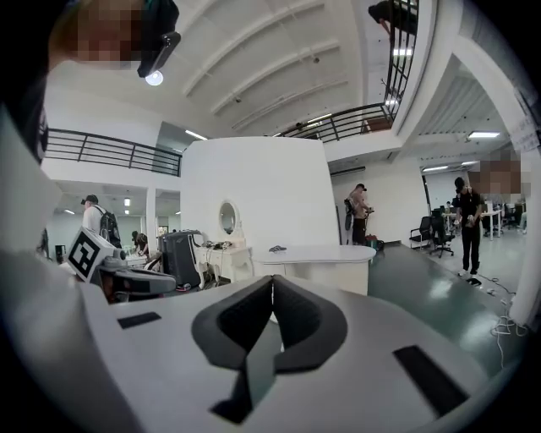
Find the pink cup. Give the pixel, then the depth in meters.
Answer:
Not in this picture
Tell me: the spot at pixel [221, 149] or the spot at pixel [280, 127], which is nearer the camera?
Answer:
The spot at pixel [221, 149]
What's the z-distance of the spot at pixel [320, 280] from the camera?
Answer:
Approx. 1.42 m
